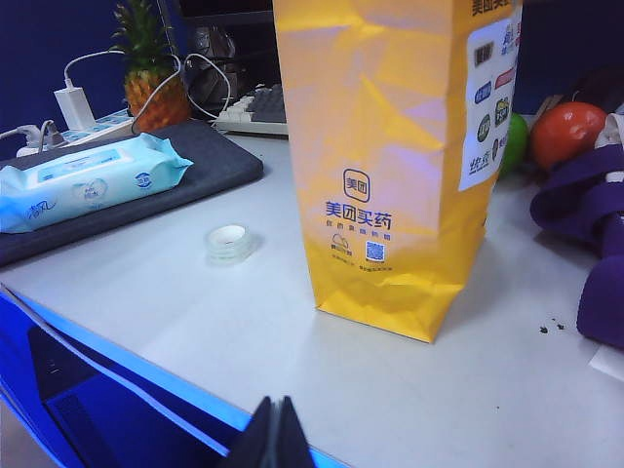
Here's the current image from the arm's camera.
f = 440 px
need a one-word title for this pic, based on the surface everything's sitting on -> Tabletop
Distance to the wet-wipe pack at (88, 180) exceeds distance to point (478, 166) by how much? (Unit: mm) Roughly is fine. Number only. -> 238
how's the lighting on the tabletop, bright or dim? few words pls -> bright, slightly washed out
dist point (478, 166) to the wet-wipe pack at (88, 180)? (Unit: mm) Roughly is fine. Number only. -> 418
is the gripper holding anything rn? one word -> no
